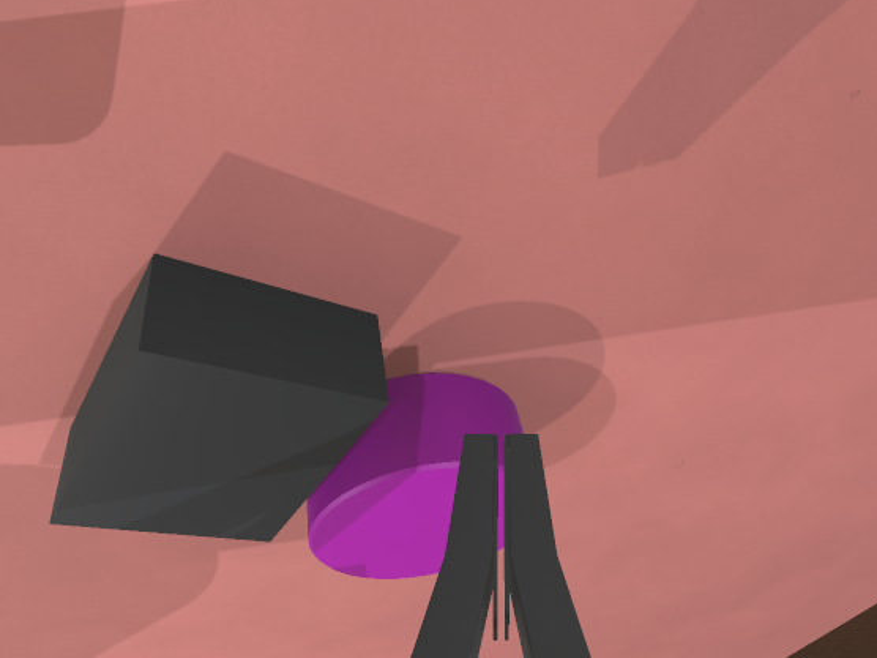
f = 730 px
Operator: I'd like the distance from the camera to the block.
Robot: About 12.6 cm
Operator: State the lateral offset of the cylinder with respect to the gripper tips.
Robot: Left 2.0 cm
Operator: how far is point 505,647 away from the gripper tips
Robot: About 23.3 cm
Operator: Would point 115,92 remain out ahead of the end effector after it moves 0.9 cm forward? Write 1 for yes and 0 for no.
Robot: 1
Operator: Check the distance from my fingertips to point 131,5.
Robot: About 8.7 cm
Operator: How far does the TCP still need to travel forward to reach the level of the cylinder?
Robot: About 1.1 cm
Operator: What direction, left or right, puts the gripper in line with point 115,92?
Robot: Left
